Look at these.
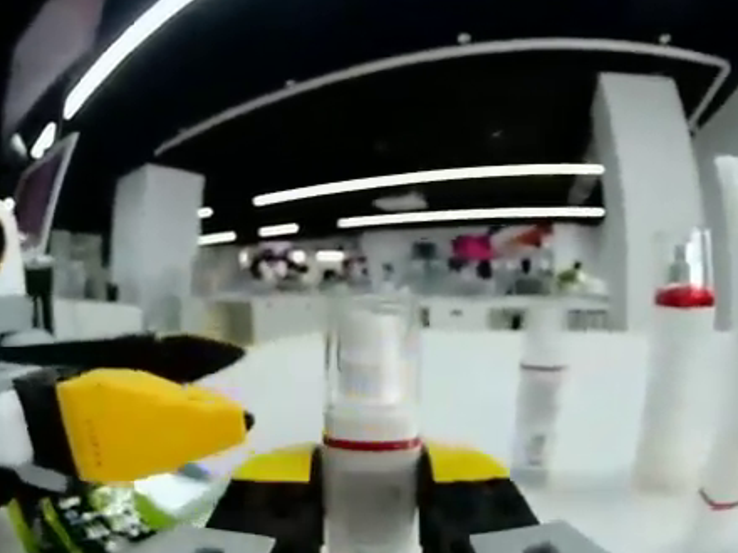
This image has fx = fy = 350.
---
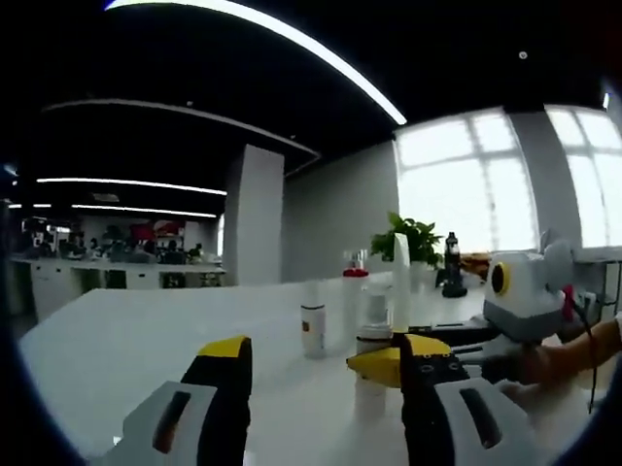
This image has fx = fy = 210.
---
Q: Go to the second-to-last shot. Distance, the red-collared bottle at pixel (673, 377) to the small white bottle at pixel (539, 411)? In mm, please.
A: 93 mm
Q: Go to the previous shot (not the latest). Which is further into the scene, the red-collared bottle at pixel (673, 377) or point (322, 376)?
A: point (322, 376)
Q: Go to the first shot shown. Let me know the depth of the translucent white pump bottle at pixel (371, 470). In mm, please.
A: 89 mm
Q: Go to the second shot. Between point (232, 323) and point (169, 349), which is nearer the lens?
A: point (169, 349)
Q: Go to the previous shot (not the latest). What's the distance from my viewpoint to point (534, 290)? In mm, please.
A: 3956 mm
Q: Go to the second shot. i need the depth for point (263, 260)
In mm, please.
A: 2751 mm
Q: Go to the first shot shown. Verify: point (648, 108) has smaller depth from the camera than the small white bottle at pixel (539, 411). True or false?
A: false
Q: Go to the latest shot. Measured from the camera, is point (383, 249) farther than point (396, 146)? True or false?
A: false
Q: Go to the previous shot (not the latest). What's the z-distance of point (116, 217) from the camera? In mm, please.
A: 4063 mm
